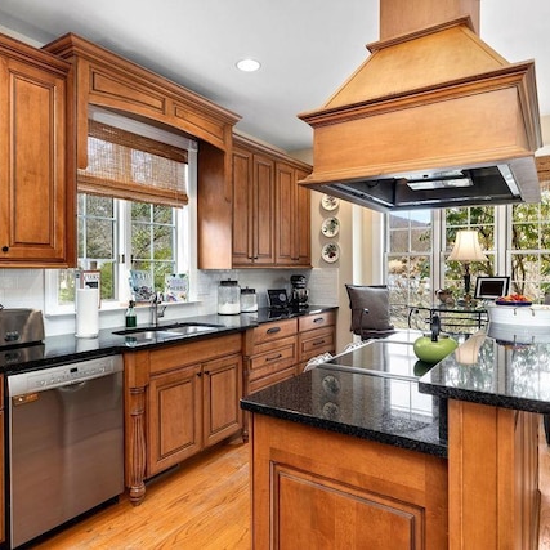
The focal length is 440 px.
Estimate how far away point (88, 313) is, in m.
2.658
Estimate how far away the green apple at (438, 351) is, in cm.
181.0
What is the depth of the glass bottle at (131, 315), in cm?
312.1
